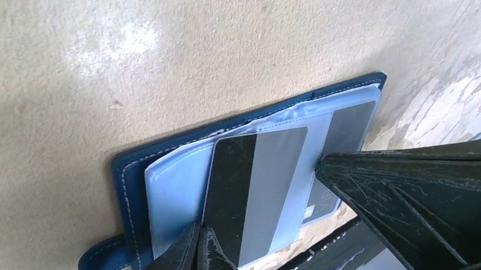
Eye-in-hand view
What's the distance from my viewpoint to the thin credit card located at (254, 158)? around 14.6 cm
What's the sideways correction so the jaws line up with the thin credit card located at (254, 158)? right 2.5 cm
